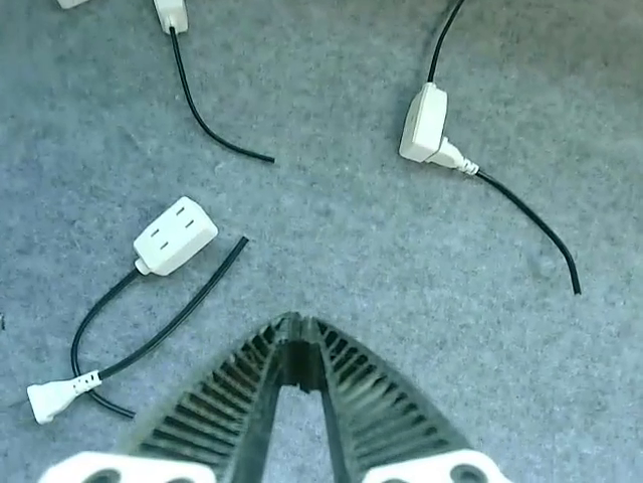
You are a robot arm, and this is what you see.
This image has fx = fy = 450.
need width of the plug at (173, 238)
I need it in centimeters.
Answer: 3.4cm or so.
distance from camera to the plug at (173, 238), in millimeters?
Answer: 296mm, roughly.
